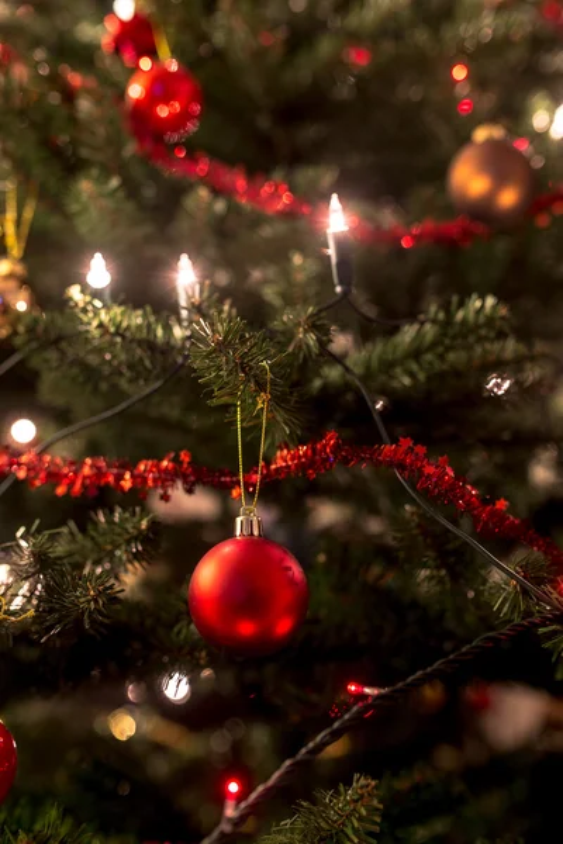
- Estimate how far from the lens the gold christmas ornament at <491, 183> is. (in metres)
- Approx. 0.788m
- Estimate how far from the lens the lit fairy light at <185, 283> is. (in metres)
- Approx. 0.599m
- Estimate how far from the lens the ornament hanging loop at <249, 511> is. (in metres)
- Approx. 0.528m
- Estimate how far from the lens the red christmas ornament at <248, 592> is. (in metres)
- Approx. 0.489m
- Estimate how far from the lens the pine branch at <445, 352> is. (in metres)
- Approx. 0.621m
